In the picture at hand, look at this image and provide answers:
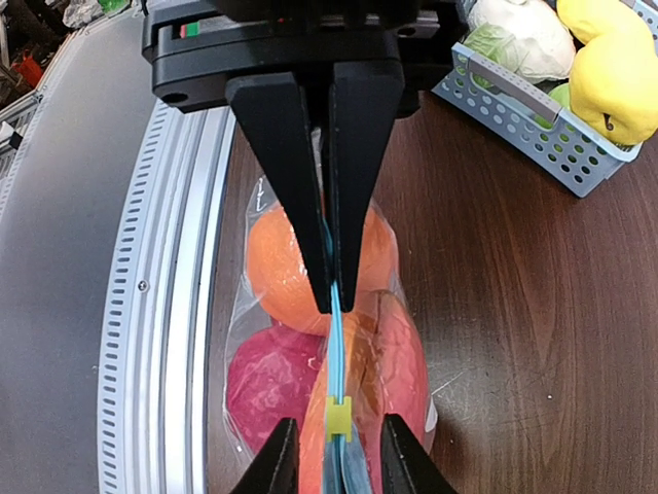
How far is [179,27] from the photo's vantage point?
0.080m

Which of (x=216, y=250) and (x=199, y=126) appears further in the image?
(x=199, y=126)

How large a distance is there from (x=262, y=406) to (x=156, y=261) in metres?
0.223

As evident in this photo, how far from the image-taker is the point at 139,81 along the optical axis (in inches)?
16.54

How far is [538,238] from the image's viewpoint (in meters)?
0.255

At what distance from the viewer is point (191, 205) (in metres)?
0.322

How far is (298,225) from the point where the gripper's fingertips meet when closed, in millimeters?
62

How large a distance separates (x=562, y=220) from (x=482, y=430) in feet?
0.604

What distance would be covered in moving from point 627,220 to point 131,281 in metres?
0.480

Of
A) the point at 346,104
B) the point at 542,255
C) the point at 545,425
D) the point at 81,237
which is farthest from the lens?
the point at 81,237

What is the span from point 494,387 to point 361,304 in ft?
0.536

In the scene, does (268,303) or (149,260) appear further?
(149,260)

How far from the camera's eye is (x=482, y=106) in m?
0.274

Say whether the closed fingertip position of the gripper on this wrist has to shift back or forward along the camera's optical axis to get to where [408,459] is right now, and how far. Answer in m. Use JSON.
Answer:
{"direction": "back", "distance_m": 0.026}

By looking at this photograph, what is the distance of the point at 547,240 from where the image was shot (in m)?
0.253

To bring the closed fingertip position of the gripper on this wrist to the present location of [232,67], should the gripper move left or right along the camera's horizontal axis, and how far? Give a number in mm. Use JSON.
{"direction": "left", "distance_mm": 28}

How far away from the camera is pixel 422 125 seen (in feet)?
1.014

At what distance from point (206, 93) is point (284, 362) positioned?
0.371 feet

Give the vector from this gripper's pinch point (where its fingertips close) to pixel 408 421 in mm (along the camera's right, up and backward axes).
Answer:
(25, -8, -20)

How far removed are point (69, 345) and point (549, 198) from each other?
502 millimetres

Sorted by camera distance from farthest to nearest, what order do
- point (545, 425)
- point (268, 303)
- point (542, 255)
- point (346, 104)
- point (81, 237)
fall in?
point (81, 237) → point (542, 255) → point (545, 425) → point (268, 303) → point (346, 104)

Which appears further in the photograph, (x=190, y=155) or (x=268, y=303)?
(x=190, y=155)

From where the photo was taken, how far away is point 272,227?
15.0 centimetres

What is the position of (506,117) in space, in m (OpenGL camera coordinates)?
(0.148, 0.109, -0.261)

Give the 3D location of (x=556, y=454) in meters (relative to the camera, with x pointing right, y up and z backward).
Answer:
(0.170, -0.160, -0.195)

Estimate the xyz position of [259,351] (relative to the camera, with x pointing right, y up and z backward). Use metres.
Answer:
(-0.034, -0.049, -0.154)

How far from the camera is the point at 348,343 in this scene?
0.120 m
